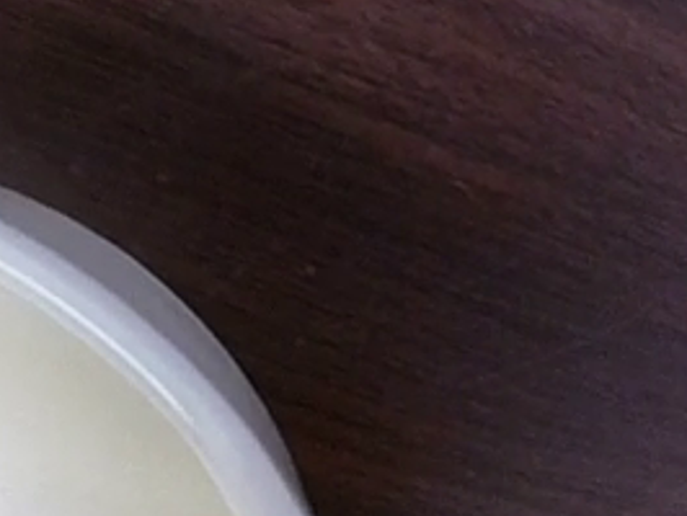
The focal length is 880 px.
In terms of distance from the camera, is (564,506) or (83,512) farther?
(564,506)

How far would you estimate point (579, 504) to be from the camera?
0.422 feet

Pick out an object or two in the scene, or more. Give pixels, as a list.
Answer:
- cream paw-print bowl (24, 238)

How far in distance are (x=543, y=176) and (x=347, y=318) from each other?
0.113 ft

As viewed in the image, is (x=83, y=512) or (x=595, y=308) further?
(x=595, y=308)

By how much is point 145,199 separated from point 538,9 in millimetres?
61

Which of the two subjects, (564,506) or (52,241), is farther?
(564,506)

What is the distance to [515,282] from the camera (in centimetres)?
12.3

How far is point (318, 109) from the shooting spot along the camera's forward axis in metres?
0.116

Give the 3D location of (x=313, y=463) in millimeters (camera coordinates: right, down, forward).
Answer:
(-4, 29, 121)

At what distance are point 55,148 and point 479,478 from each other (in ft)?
0.248

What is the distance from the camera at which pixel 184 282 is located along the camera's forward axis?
0.380ft

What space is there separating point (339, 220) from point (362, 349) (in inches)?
0.71

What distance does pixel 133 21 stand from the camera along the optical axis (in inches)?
4.38

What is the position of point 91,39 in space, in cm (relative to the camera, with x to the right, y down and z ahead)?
(-3.4, -2.8, 11.0)

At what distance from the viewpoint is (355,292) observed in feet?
0.393

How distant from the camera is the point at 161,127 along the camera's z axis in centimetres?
11.3

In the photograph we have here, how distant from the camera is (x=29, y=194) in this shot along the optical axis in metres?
0.111
